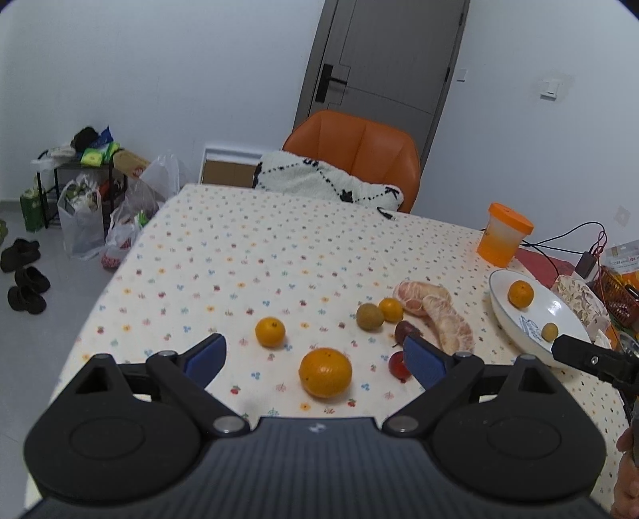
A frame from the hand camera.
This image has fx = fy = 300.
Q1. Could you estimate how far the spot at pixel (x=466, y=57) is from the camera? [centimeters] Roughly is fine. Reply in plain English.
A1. Maybe 129 cm.

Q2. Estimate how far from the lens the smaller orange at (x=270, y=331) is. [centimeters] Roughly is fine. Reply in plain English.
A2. 23 cm from the camera.

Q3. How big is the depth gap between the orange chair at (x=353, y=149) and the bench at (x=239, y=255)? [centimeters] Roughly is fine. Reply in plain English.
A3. The orange chair at (x=353, y=149) is 63 cm farther back.

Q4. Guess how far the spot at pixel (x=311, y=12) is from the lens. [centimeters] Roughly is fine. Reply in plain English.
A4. The camera is 118 cm from the spot at pixel (x=311, y=12).

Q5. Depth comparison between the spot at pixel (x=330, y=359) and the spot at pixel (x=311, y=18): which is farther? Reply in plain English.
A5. Farther: the spot at pixel (x=311, y=18)

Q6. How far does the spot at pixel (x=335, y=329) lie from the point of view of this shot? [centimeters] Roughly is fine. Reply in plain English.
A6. It's 28 cm away.

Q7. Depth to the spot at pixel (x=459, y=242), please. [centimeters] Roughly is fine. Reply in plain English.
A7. Roughly 56 cm.

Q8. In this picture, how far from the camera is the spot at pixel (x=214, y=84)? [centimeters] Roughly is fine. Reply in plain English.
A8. 134 cm from the camera.

